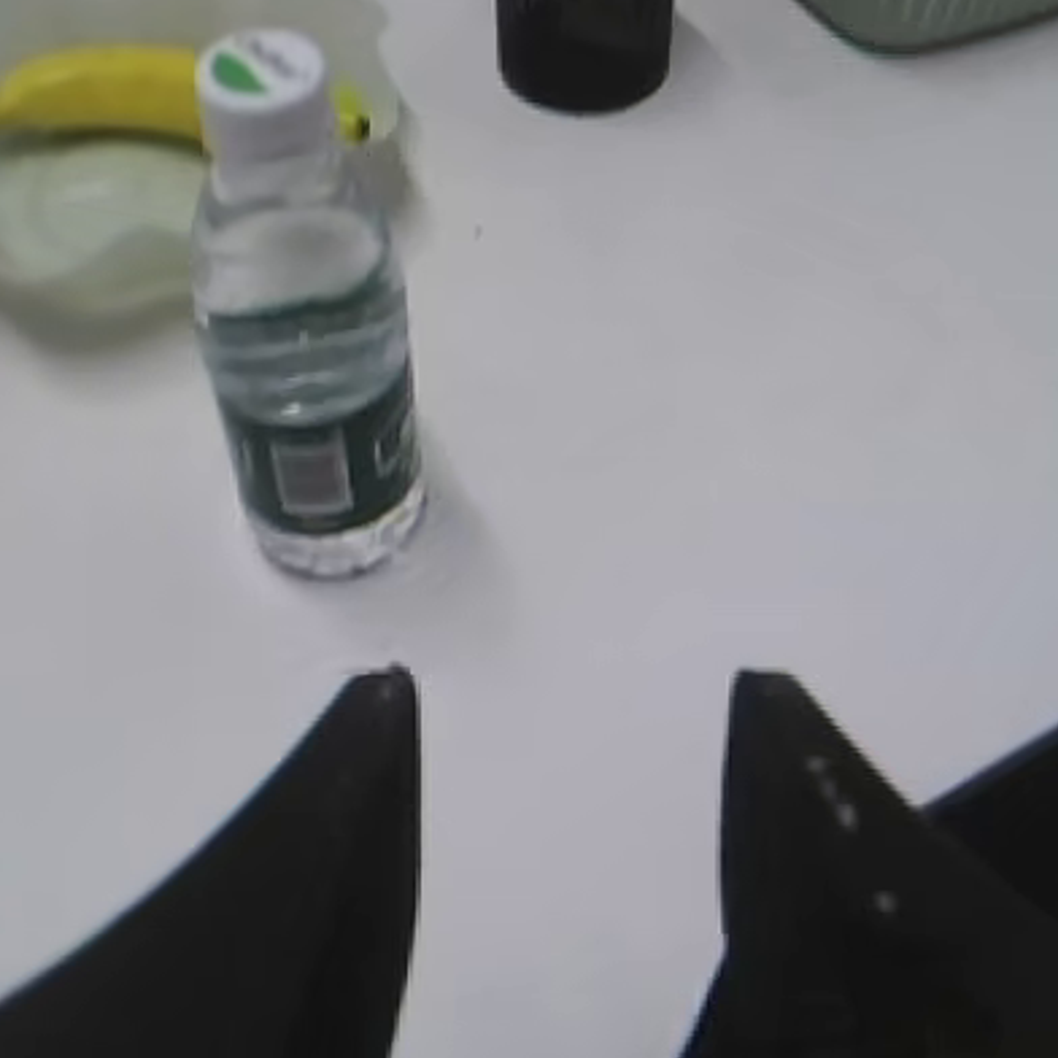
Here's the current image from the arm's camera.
When you look at this photo, can you tell me which of the two, the bottle at (298, 276) or the yellow banana at (93, 87), is positioned farther away from the camera that took it? Answer: the yellow banana
To pick up the bottle at (298, 276), how wide is it across? Answer: 5.5 centimetres
